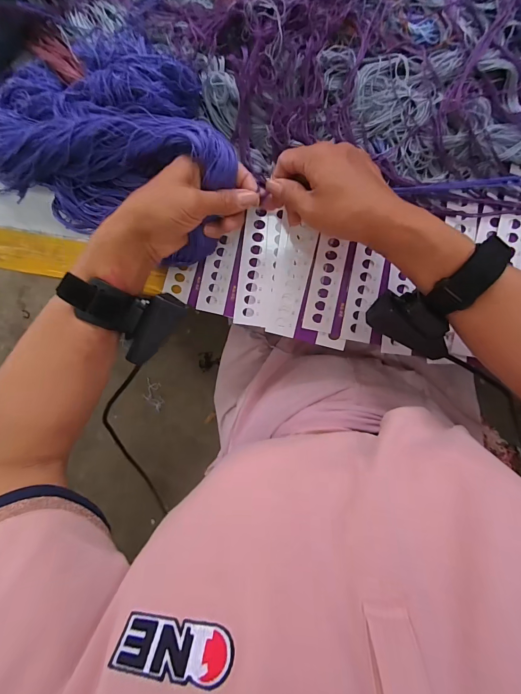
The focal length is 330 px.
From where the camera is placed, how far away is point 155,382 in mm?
1129

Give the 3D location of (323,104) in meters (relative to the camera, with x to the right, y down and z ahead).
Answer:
(0.060, -0.237, 0.298)

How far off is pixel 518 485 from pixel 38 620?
27.3cm

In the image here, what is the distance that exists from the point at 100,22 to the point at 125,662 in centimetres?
51.1

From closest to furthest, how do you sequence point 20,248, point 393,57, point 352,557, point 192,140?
point 352,557, point 192,140, point 393,57, point 20,248

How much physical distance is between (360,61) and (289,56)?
0.220ft

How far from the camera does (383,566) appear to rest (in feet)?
0.57

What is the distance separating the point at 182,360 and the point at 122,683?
0.97m

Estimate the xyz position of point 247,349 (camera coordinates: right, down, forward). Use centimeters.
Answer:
(-2.0, -0.3, 47.6)

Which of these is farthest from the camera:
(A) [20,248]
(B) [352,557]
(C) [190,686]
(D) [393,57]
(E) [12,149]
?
(A) [20,248]

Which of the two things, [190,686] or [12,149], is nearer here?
[190,686]

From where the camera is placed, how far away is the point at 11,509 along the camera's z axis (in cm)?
22.4

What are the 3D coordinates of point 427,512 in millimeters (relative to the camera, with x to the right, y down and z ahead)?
(91, 87, 194)

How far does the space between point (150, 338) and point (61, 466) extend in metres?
0.13

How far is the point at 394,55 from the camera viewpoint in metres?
0.28

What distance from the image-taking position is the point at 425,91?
0.932 feet

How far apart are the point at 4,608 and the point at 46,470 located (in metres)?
0.10

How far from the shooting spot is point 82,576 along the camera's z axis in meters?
0.20

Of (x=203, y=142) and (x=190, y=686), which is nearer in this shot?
(x=190, y=686)

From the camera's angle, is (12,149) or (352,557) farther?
(12,149)

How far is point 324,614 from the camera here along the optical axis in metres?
0.16

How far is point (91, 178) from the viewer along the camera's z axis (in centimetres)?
33.3

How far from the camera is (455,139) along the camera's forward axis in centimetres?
29.1
